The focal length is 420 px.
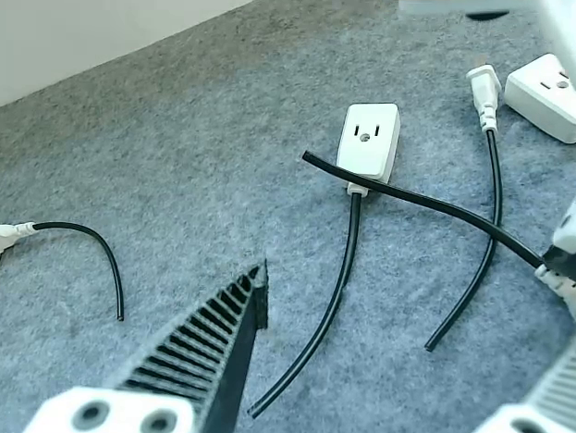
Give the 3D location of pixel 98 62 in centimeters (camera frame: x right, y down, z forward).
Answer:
(-19.1, -15.5, 42.3)

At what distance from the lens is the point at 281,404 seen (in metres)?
0.189

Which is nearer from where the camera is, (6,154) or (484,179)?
(484,179)

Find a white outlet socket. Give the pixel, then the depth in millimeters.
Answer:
[371, 138], 233 millimeters

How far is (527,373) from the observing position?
6.57 inches

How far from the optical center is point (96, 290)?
25.9 centimetres

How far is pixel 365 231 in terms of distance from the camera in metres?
0.225

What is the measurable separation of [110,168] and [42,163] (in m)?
0.078

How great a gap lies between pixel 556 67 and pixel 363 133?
106mm

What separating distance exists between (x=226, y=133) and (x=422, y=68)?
0.464ft

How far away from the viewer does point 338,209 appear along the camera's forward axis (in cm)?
23.8

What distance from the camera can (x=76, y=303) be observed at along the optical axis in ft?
0.848

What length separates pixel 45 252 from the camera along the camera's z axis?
29.3cm

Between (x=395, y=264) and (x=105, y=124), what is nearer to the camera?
(x=395, y=264)

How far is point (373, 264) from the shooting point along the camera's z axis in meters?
0.213

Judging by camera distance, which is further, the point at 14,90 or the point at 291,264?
the point at 14,90

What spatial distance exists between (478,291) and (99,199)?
0.258 meters

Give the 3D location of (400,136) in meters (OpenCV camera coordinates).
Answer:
(0.068, -0.048, 0.254)
